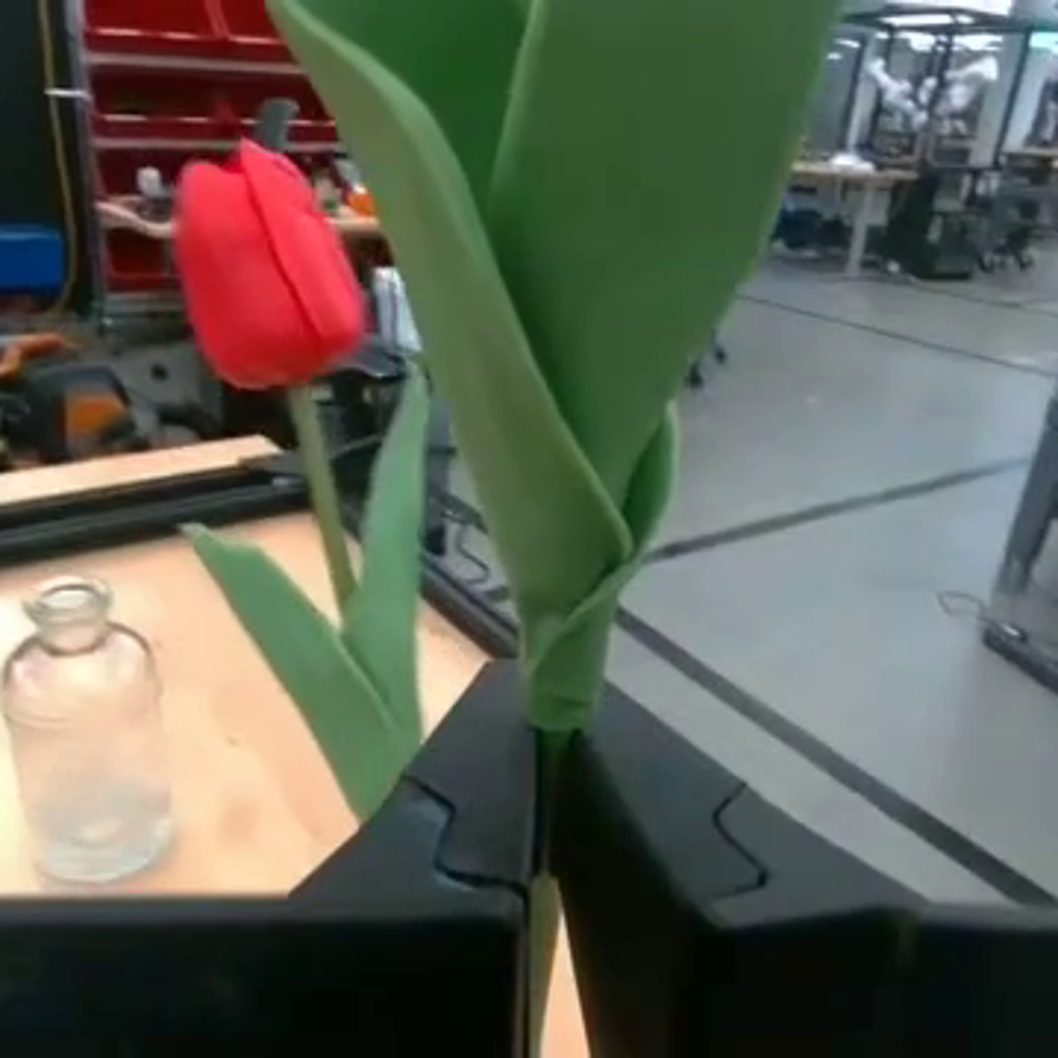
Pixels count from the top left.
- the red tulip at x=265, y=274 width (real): 3.1 centimetres
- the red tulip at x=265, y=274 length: 4.3 centimetres
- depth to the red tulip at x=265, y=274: 17.6 centimetres
